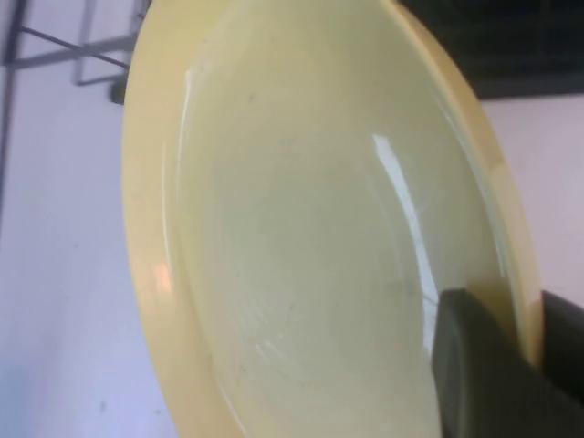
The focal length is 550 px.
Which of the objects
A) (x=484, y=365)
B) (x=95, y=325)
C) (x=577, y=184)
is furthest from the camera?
(x=95, y=325)

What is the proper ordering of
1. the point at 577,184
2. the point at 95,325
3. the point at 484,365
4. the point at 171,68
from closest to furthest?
1. the point at 484,365
2. the point at 171,68
3. the point at 577,184
4. the point at 95,325

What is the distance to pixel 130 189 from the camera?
226 mm

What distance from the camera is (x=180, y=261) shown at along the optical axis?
22.8 cm

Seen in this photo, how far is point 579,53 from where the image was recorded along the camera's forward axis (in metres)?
0.23

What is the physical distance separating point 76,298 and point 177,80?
40.7 centimetres

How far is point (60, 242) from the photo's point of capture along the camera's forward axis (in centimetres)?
58.4

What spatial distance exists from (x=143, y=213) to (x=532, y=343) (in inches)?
6.49

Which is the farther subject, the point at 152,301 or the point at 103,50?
the point at 103,50

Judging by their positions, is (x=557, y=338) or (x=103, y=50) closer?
(x=557, y=338)

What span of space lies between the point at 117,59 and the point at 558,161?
43.6 cm

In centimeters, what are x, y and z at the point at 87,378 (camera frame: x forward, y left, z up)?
(51.7, 18.4, -14.3)

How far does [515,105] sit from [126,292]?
353 mm

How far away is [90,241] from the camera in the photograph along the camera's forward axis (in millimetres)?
543

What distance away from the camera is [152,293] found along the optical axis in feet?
0.76

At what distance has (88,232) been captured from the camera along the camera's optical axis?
548 millimetres

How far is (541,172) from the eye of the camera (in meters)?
0.27

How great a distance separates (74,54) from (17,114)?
154 millimetres

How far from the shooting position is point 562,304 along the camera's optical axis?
105mm

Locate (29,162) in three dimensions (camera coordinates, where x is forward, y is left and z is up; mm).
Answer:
(661, 303, 74)

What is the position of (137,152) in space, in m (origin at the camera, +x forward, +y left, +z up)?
(0.218, 0.058, 0.029)

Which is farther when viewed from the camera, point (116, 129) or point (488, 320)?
point (116, 129)

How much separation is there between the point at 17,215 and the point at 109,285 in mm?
230
